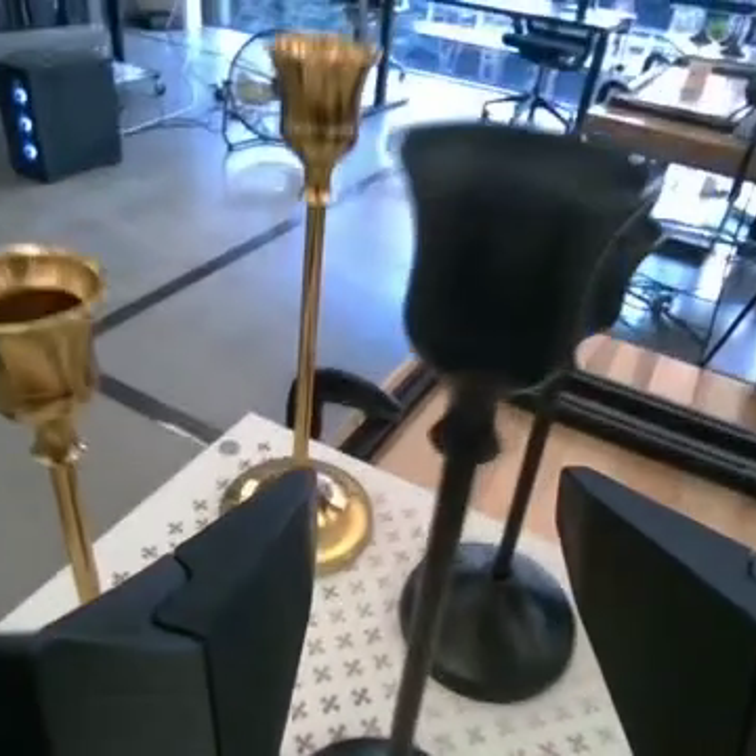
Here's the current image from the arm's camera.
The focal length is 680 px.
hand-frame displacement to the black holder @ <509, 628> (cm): right 3.8, down 11.8, forward 11.2
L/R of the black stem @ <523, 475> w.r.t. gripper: right
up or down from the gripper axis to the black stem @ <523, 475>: down
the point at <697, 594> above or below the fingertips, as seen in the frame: below
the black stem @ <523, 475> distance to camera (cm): 22.5
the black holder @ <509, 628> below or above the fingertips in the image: below
